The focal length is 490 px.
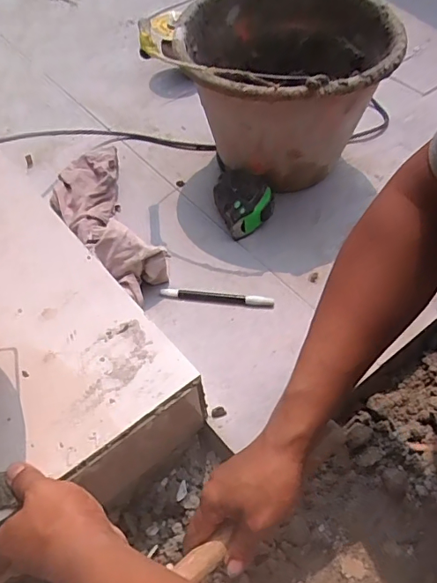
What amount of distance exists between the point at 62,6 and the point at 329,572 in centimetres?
117.9

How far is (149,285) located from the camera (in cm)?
63.6

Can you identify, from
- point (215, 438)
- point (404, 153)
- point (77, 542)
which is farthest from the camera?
point (404, 153)

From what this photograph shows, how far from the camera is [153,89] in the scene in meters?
0.921

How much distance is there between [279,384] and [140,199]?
35.9 centimetres

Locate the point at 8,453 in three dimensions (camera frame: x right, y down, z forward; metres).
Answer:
(-0.180, 0.139, 0.415)

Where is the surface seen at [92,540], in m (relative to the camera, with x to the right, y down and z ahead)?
(-0.082, 0.162, 0.310)

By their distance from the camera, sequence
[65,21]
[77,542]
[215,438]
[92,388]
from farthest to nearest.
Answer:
[65,21] > [215,438] > [92,388] > [77,542]

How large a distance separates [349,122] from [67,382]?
0.498 m

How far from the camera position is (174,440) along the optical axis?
52.1cm

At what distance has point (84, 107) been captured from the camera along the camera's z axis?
0.874 m

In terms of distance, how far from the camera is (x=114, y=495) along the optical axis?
0.492m

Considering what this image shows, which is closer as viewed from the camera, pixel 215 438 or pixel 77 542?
pixel 77 542

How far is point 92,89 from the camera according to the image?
35.83 inches

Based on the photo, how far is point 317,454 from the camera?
0.437 m

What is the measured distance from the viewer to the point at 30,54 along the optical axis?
986 mm

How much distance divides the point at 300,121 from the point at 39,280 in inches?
14.26

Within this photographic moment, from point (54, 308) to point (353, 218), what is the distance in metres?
0.435

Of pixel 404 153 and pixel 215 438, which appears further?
pixel 404 153

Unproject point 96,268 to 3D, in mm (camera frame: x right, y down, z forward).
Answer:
(-133, -25, 542)

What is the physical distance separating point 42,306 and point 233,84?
325 mm

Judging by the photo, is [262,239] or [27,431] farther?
[262,239]

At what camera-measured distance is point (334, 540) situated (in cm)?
51.0
